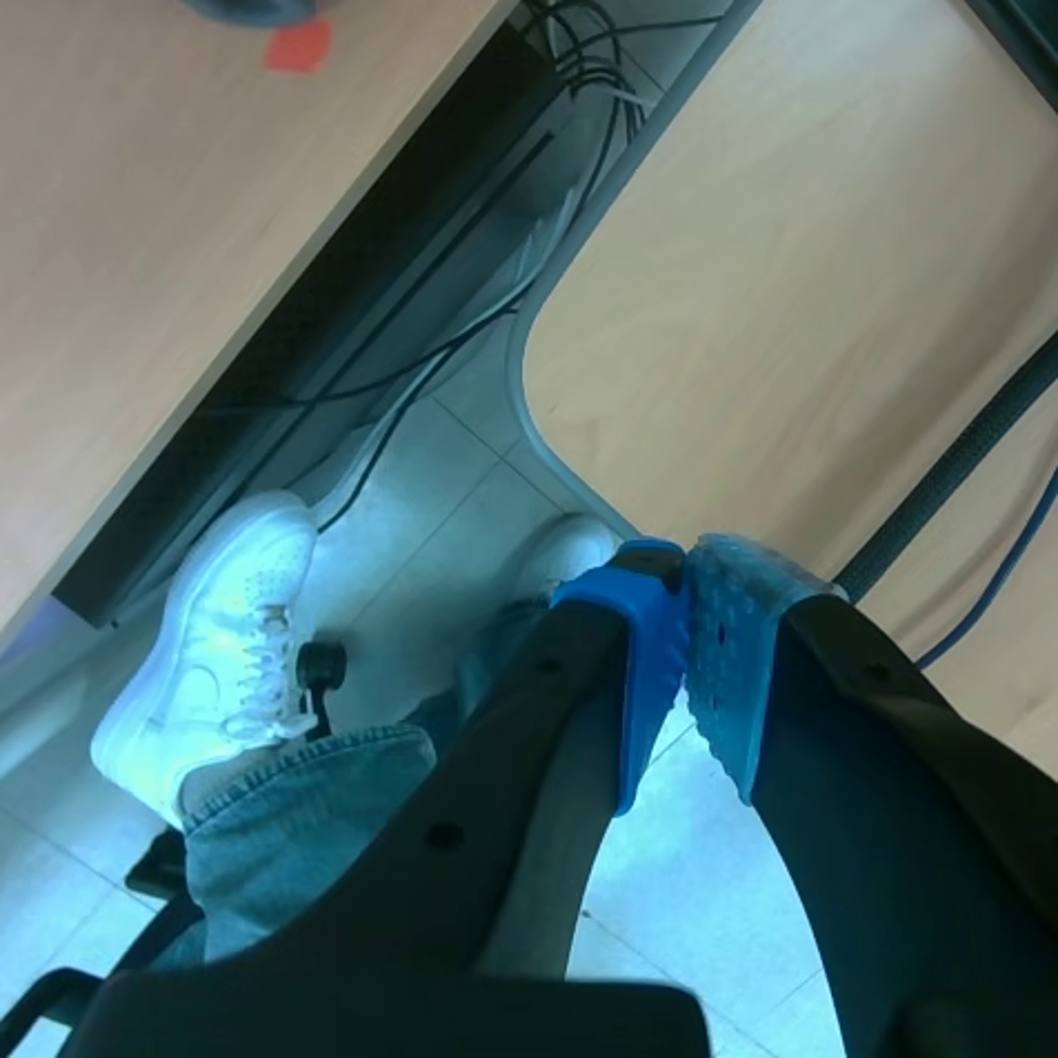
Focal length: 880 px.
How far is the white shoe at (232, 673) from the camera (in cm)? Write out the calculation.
Real size ≈ 25.2 cm
Opposite edges: (160, 813), (313, 519)
Apparent size = √((313 − 160)² + (813 − 519)²) = 331 px
Distance = focal length × real size ÷ apparent size = 880 × 25.2 ÷ 331 = 67.0 cm
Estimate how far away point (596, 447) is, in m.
0.382
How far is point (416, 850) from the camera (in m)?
0.066
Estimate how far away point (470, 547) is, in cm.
120.6
